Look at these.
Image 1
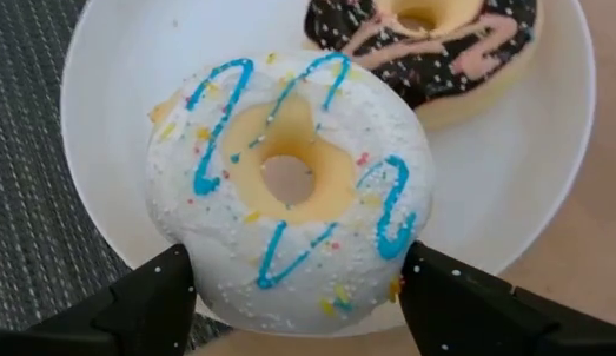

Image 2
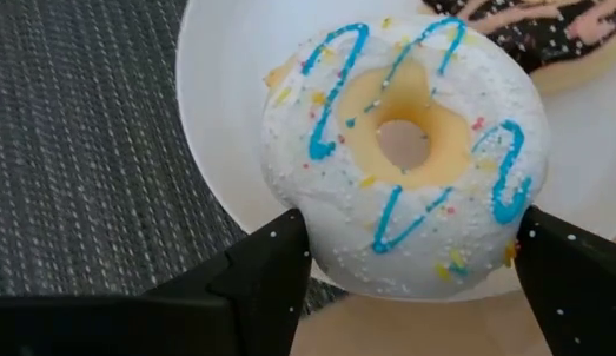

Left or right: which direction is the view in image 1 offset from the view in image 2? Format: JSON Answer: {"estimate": "right"}
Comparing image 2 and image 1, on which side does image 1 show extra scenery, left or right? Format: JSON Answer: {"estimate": "right"}
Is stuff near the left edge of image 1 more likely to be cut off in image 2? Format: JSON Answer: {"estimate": "no"}
